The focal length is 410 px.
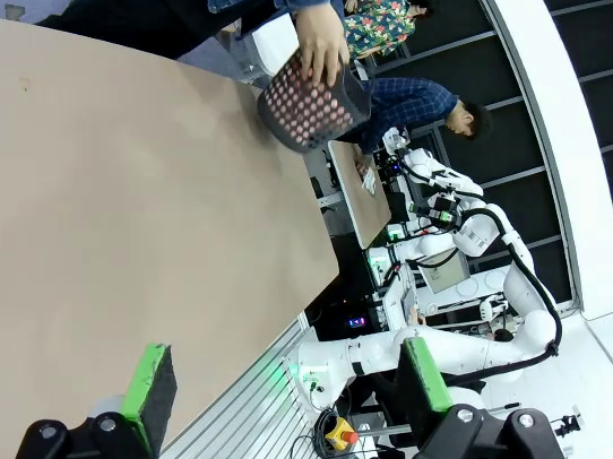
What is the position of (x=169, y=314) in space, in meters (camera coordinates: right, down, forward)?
(-0.193, 0.120, 0.548)

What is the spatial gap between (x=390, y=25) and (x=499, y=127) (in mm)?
2007

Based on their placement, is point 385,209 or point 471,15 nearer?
point 385,209

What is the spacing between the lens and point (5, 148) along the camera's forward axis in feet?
1.190

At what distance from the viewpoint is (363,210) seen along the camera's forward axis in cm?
226.4

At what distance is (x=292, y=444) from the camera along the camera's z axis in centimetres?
99.5

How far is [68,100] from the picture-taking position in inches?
18.41

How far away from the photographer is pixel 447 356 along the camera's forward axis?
0.870 metres

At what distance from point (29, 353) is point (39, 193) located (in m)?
0.180

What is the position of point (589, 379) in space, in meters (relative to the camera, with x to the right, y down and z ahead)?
(2.423, 1.248, 2.733)

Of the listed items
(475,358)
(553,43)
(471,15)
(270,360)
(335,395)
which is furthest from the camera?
(471,15)

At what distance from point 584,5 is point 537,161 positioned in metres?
1.905

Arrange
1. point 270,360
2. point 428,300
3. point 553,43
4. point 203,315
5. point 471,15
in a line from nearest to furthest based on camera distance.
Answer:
point 203,315, point 270,360, point 428,300, point 553,43, point 471,15

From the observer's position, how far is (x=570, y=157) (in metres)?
3.639

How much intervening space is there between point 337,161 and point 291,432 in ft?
4.605

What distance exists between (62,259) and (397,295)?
7.162 ft

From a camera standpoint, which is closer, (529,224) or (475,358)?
(475,358)

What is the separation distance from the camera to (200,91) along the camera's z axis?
2.622 ft

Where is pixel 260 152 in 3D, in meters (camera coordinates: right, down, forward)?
(-0.111, -0.190, 0.988)

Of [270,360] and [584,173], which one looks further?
[584,173]

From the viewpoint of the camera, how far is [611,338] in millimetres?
3109

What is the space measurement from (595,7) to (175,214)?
16.026ft

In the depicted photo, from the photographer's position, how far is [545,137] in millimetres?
3754
